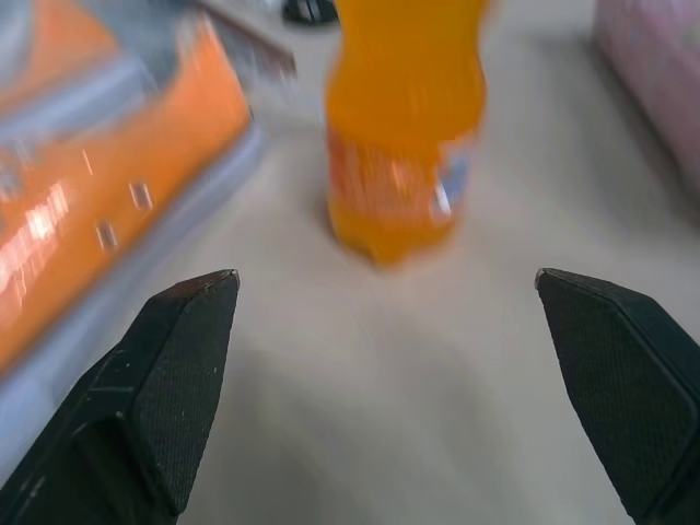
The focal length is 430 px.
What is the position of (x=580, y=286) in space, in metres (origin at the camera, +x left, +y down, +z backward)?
(-0.046, 0.004, -0.085)

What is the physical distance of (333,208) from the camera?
18.0 cm

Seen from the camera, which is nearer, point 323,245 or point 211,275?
point 211,275

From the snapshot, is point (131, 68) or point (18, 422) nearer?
point (18, 422)

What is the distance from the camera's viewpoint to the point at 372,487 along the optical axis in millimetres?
125

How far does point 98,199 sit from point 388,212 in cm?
10.7

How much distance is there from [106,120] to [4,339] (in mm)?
98

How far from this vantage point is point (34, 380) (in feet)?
0.422

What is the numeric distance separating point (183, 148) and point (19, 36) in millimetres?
112

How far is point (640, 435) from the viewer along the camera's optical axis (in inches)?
2.59

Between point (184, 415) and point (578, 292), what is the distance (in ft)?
0.251

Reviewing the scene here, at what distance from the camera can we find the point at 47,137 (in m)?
0.163

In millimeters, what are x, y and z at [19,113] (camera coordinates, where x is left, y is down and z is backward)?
(131, -60, -168)

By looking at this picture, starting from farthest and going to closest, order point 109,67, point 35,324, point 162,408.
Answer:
point 109,67 → point 35,324 → point 162,408

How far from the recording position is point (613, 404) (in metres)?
0.072

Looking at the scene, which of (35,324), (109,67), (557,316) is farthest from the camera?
(109,67)

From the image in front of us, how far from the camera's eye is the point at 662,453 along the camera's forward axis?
6.1cm

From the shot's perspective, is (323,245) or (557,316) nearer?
(557,316)

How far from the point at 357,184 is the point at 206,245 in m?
0.089

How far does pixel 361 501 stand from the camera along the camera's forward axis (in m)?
0.122

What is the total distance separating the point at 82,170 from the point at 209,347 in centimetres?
11.9

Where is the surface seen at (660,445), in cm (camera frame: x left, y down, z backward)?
(-4.5, 2.6, -6.2)

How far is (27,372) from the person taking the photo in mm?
128
